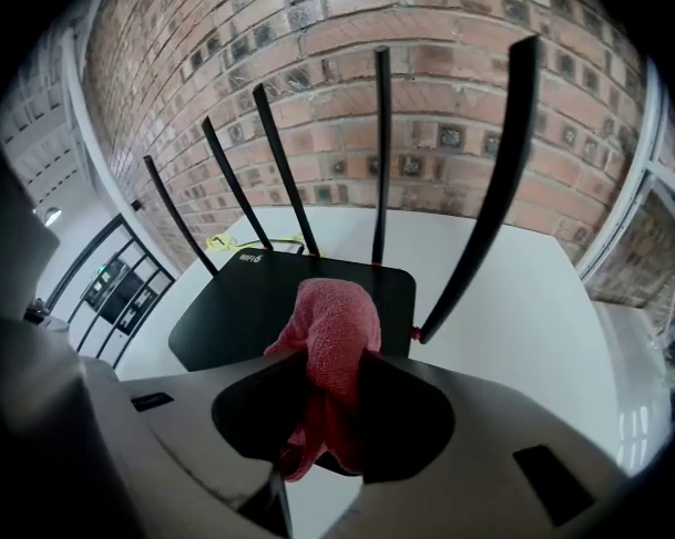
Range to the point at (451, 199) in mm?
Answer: 279mm
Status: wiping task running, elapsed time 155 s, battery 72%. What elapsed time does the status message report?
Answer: The reported elapsed time is 155 s.
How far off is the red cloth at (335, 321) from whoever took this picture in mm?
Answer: 95mm
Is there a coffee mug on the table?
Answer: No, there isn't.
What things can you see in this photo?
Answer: I can see a router with antennas, a cloth held in a gripper, a table, a cable, a brick wall and a railing.
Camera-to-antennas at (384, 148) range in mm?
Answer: 105mm
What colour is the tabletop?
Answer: The tabletop is white.
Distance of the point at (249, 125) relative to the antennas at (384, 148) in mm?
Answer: 380mm
